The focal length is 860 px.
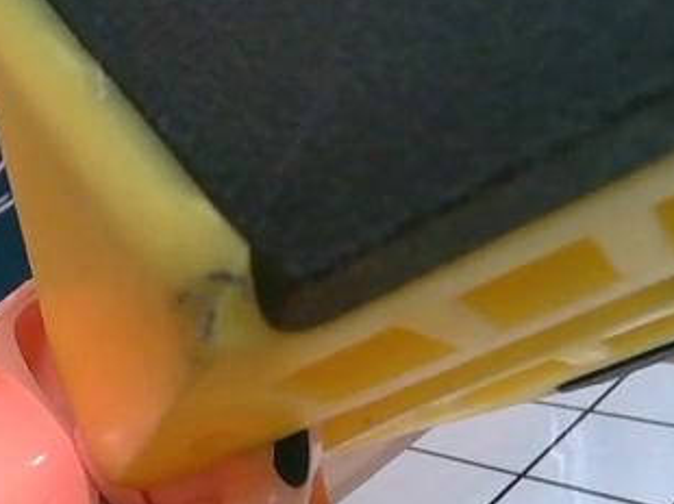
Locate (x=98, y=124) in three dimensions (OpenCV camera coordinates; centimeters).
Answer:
(-1.2, -0.7, 4.4)

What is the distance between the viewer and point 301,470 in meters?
0.06

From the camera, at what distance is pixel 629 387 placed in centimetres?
70.0

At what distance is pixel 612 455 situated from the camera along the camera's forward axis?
612 mm

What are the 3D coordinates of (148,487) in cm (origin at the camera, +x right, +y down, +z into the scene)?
(-1.5, 1.9, 6.7)

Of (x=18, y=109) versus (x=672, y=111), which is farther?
(x=18, y=109)

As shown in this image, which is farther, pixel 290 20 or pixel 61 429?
pixel 61 429

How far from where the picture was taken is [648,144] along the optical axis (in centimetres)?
3.3

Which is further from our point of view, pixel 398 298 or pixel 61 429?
pixel 61 429

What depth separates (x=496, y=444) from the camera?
2.146ft

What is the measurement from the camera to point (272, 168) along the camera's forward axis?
0.124 feet

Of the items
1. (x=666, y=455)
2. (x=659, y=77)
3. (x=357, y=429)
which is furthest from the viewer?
(x=666, y=455)

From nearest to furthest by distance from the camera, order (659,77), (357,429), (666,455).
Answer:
1. (659,77)
2. (357,429)
3. (666,455)

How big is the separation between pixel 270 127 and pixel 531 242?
0.01 m

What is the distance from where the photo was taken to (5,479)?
0.198 ft

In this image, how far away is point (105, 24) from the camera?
0.04 meters

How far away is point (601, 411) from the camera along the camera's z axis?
0.67 m

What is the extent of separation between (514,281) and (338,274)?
0.038 feet

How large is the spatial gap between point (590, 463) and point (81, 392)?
591 mm

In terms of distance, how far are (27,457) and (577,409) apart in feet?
2.17

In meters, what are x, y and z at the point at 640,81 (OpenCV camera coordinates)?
(0.010, -0.006, 0.032)

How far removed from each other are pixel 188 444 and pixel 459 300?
0.02m
